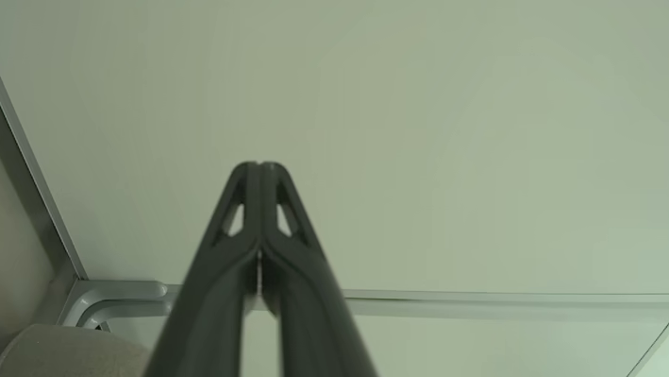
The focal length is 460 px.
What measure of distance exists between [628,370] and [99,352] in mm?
1055

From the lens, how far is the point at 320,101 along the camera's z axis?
63.2cm

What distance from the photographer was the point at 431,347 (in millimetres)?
1020

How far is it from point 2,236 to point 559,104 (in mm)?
866

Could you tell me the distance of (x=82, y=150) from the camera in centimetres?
65.9

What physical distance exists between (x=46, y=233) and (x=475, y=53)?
816mm

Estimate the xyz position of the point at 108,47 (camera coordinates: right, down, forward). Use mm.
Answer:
(-293, -185, 553)

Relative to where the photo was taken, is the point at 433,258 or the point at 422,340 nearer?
the point at 433,258

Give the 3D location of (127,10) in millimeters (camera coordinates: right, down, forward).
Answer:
(-253, -222, 524)

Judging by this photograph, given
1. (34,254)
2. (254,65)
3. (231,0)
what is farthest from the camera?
(34,254)

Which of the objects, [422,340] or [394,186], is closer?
[394,186]

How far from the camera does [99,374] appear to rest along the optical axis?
0.563 meters

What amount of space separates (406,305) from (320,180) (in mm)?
350

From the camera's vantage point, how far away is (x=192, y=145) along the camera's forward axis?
66.6cm

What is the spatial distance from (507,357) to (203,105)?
0.821 meters

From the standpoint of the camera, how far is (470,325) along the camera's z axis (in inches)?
38.29

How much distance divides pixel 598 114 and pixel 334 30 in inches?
14.44

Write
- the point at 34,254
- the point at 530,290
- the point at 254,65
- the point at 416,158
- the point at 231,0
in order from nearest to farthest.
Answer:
the point at 231,0
the point at 254,65
the point at 416,158
the point at 34,254
the point at 530,290

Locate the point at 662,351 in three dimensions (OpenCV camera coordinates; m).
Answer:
(0.644, 0.320, 1.043)

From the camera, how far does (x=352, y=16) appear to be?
1.817 ft

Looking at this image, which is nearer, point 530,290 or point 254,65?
point 254,65

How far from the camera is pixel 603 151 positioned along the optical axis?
70.3cm

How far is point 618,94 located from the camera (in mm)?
642
